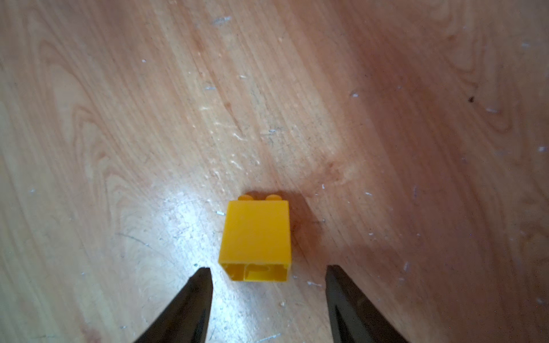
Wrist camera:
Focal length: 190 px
### Give me the fingertip distance to the yellow brick at (255, 232). I need it in inches.
1.0

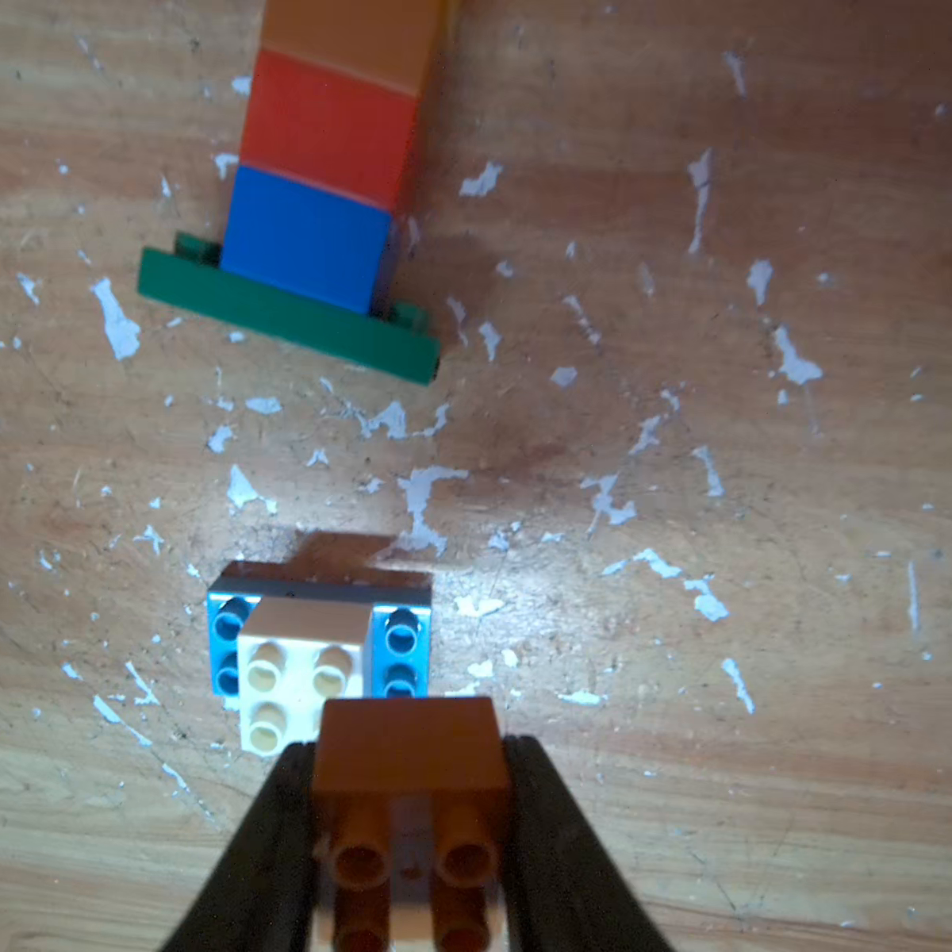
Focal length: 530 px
### Give me the fingertip distance to the light blue plate at (224, 651). I need it in inches.
3.1

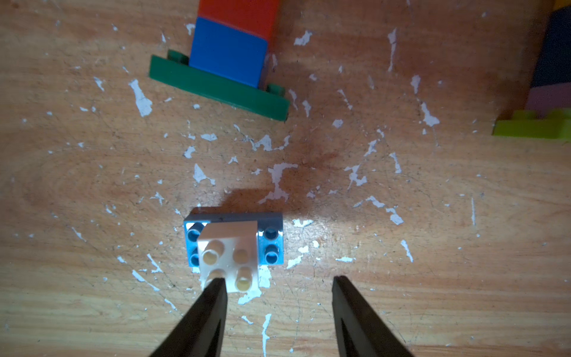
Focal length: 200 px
### Give me the fingertip distance to the light blue plate at (272, 244). I need it in inches.
1.3

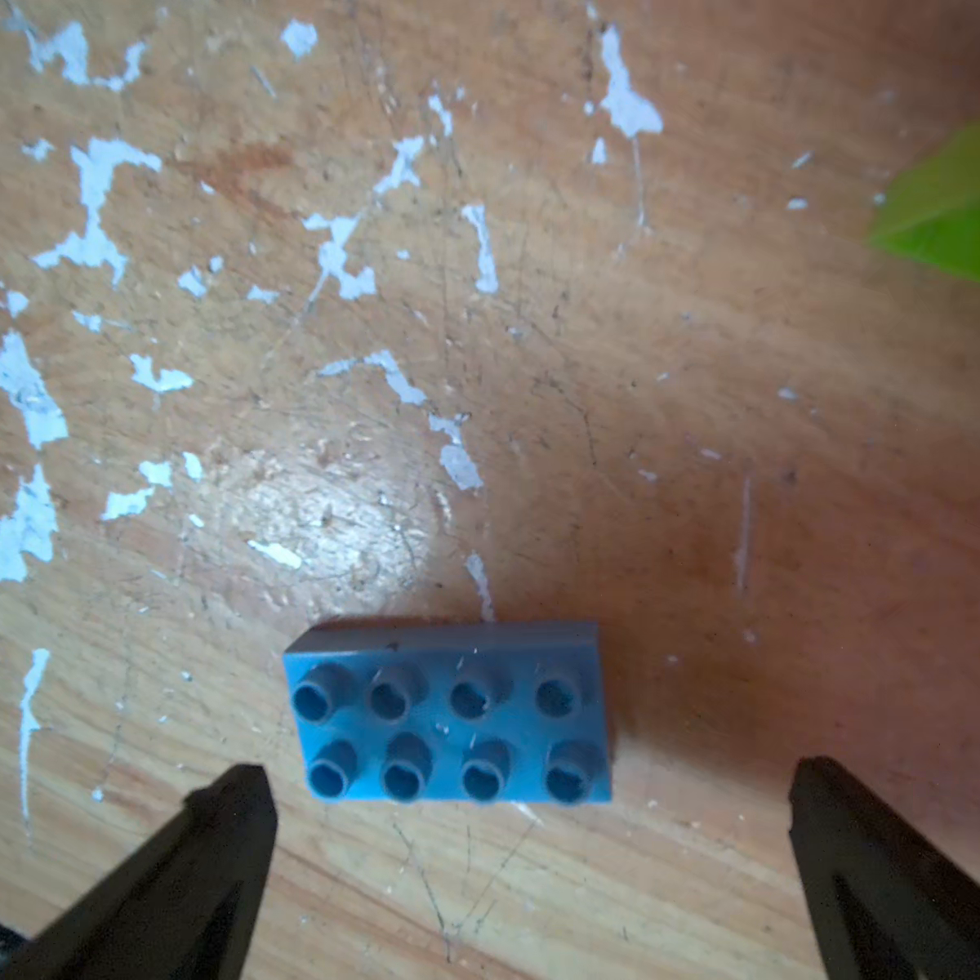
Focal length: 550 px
### Give me the fingertip distance to the blue plate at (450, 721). I need it in inches.
0.9

